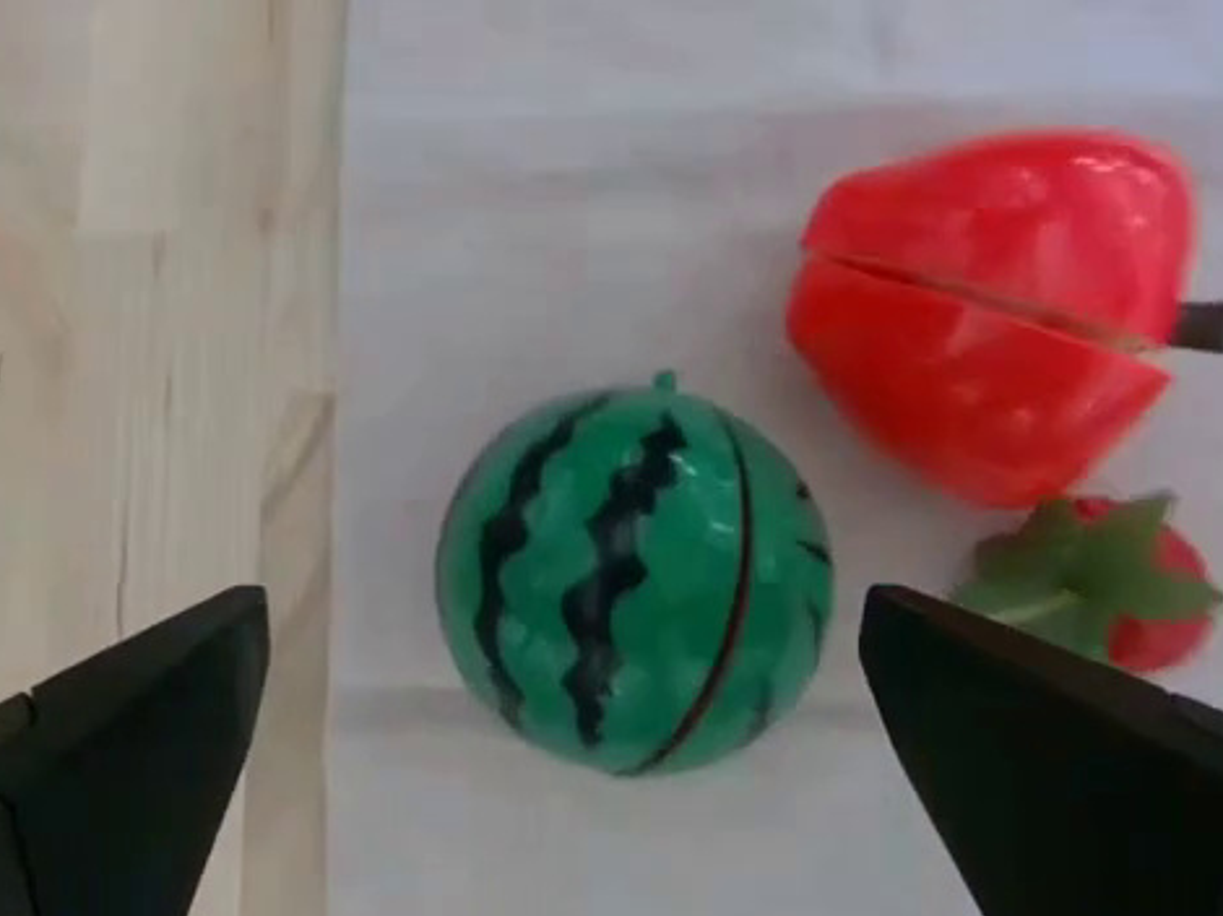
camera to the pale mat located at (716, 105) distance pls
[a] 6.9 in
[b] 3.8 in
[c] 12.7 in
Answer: a
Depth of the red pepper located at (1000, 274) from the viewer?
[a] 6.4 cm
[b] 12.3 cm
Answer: b
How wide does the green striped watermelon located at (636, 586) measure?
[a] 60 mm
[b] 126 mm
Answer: a
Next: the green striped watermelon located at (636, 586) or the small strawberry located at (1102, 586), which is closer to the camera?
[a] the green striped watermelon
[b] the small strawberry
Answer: a
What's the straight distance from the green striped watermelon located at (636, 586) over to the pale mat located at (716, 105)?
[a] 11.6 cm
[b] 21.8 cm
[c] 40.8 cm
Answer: a
